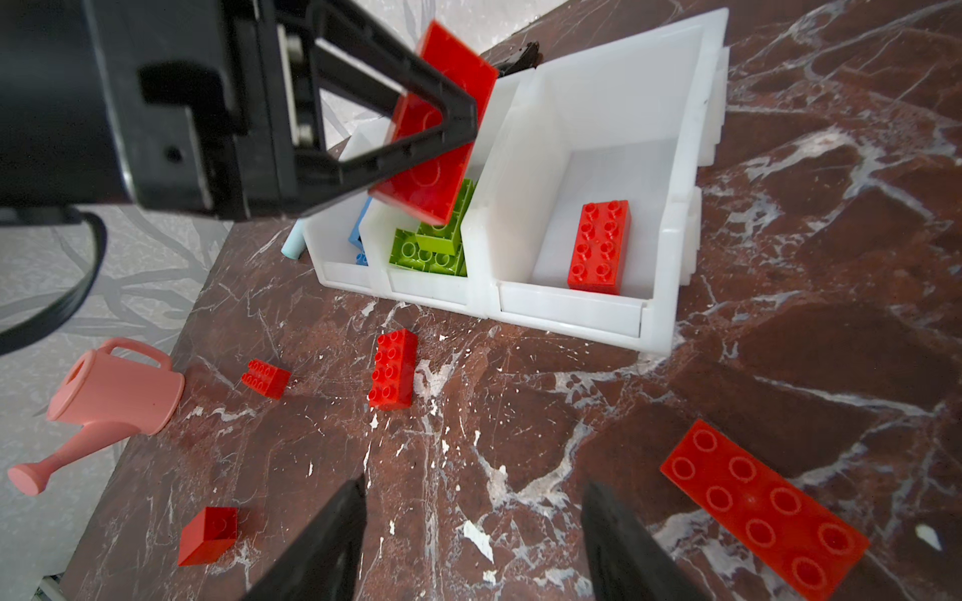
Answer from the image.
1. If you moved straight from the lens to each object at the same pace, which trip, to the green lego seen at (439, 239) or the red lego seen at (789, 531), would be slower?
The green lego.
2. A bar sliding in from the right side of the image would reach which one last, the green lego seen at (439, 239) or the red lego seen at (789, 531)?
The green lego.
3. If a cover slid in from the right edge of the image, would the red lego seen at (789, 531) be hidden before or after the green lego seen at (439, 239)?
Before.
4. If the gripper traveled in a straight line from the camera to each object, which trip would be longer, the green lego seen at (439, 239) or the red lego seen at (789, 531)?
The green lego.
